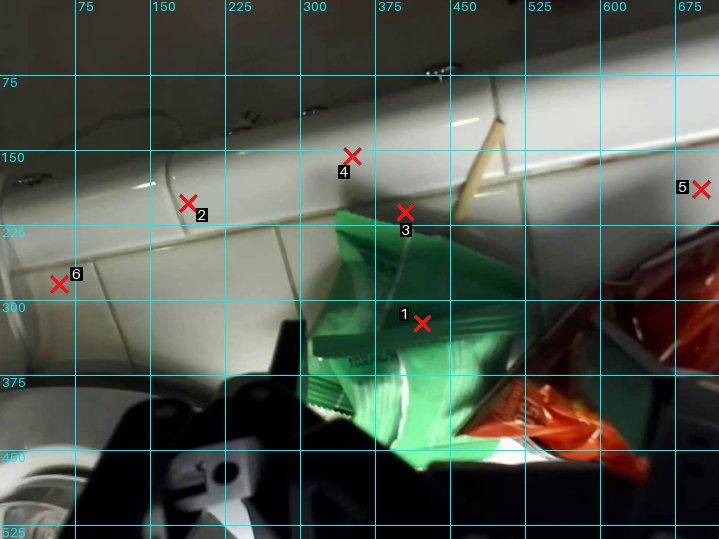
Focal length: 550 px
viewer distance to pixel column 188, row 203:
26.5cm
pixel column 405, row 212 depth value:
23.8cm
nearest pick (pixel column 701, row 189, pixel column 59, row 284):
Pixel column 701, row 189
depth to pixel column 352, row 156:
23.5cm
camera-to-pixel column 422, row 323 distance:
21.9cm
